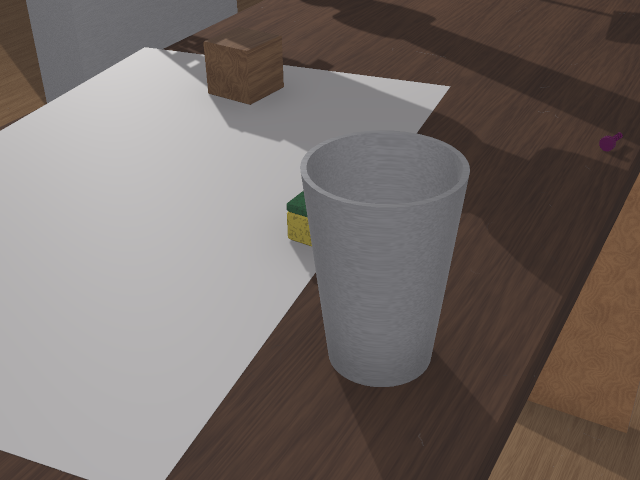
Q: How much is the distance from the bolt at <609, 142> to the cube at <244, 65>? Answer in cm. Digits only.
A: 31.6
Q: distance from camera to the bolt at <609, 142>? Answer in cm. Digits only.
A: 65.5
Q: Compare the depth of the cube at <244, 65> and the cup at <382, 247>; which is closer to the camera?
A: cup
